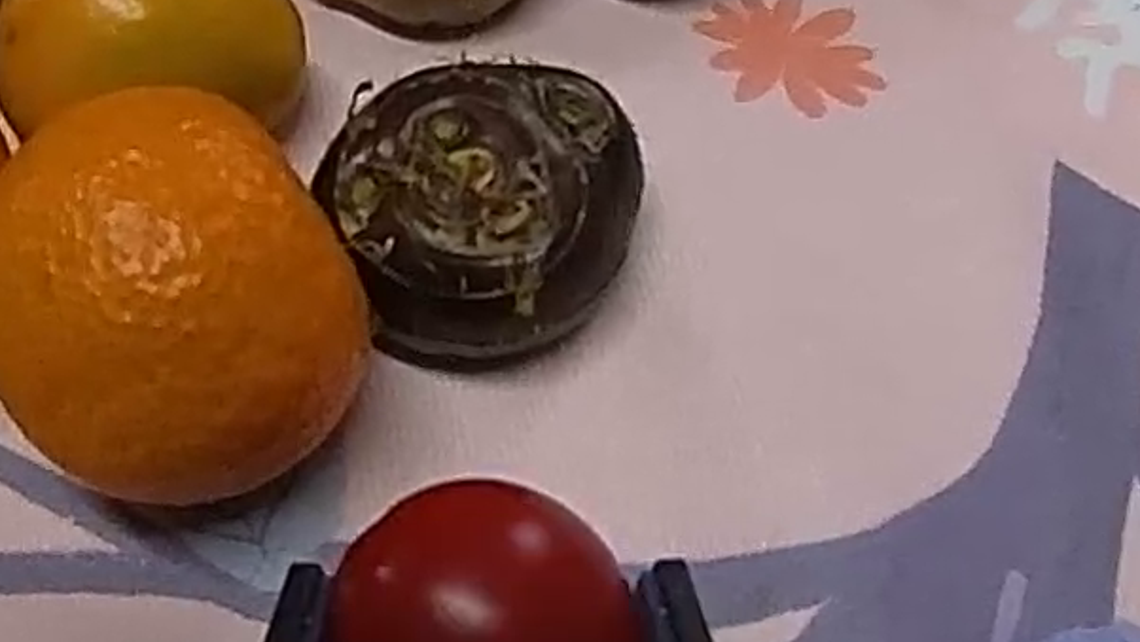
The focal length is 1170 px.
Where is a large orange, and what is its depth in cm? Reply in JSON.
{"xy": [165, 302], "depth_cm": 11.0}
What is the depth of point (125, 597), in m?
0.13
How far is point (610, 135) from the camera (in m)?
0.15
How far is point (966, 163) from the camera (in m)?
0.18
